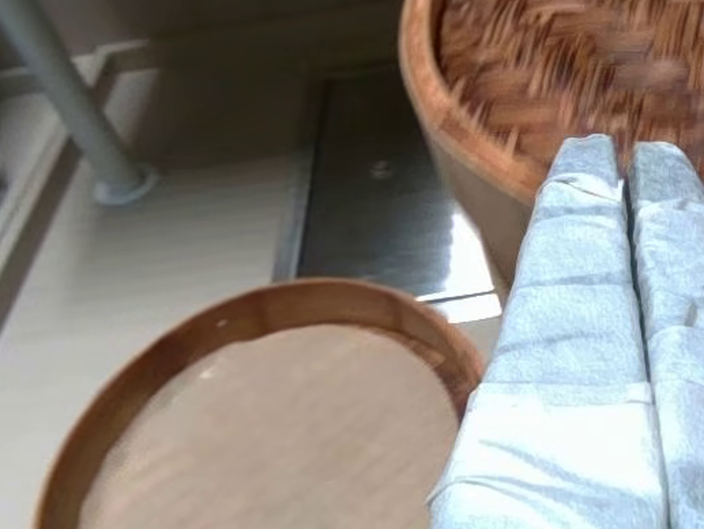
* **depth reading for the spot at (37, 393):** 71.0 centimetres
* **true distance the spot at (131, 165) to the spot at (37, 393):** 22.5 centimetres
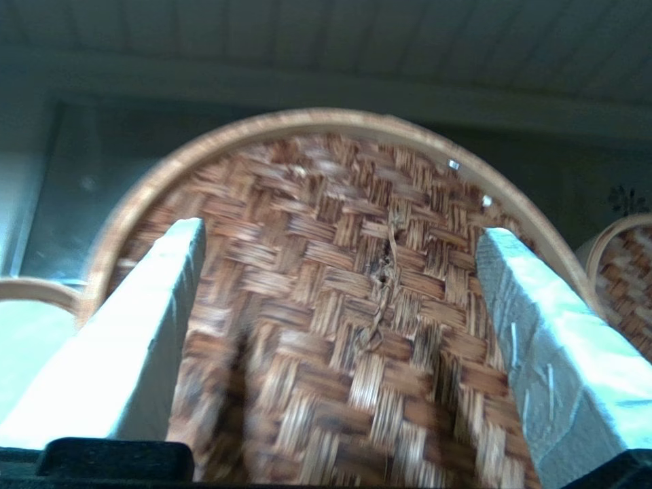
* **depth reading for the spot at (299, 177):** 26.1 centimetres
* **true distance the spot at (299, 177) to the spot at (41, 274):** 44.0 centimetres
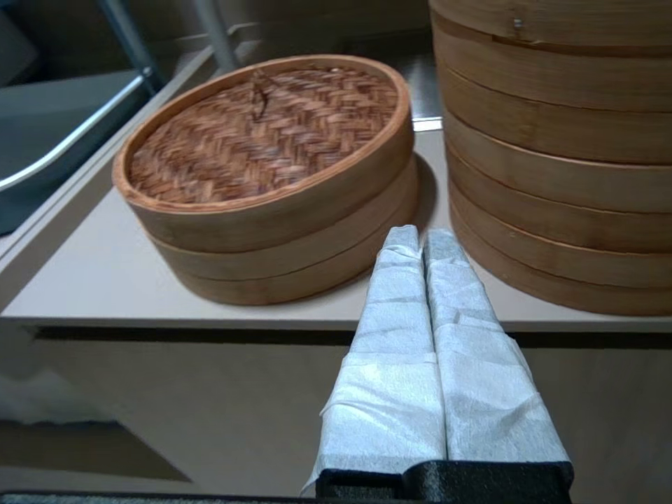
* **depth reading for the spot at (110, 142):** 64.8 centimetres
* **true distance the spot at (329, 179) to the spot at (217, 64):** 61.9 centimetres
